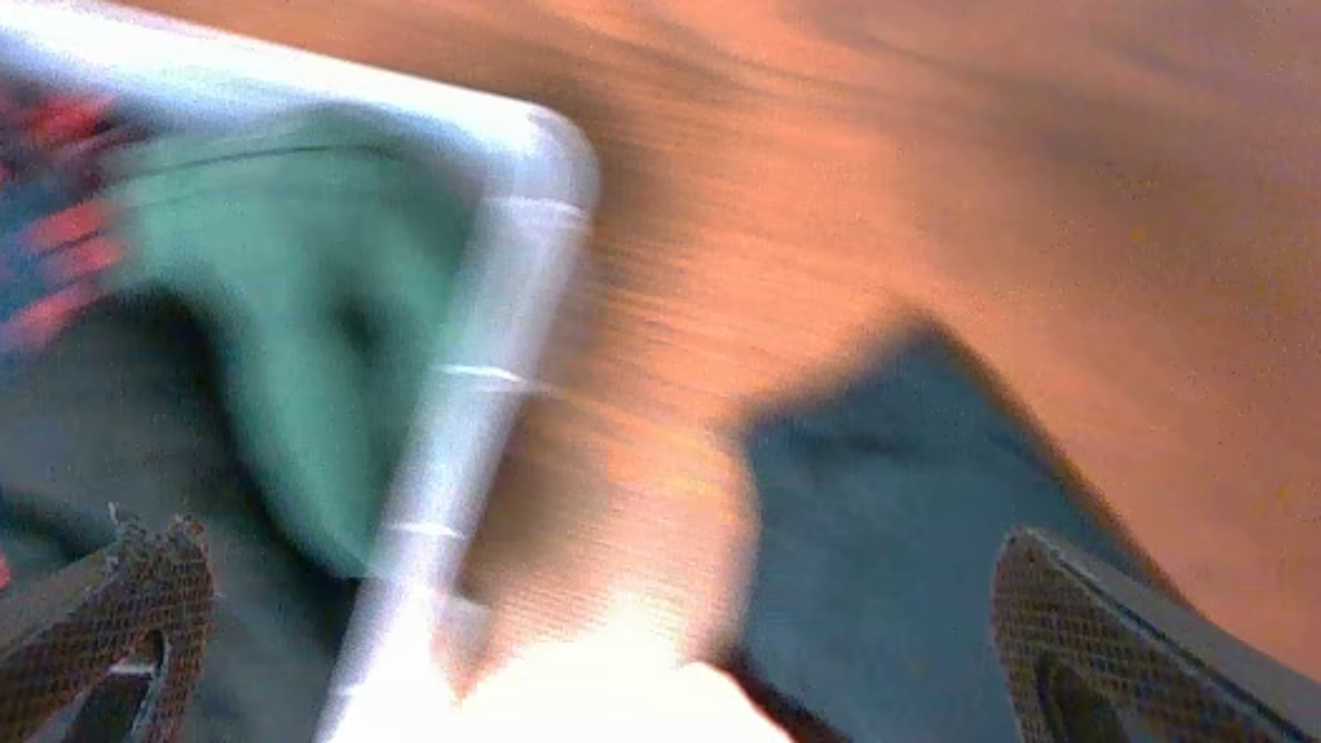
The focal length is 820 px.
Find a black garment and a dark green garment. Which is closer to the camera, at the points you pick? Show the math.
Black garment: pixel (900, 468), depth ≈ 33.0 cm
Dark green garment: pixel (297, 229), depth ≈ 27.3 cm
Comparison: 27.3 < 33.0
Closer: dark green garment
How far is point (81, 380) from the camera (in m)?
0.27
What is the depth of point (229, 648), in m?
0.26
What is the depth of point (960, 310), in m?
0.36
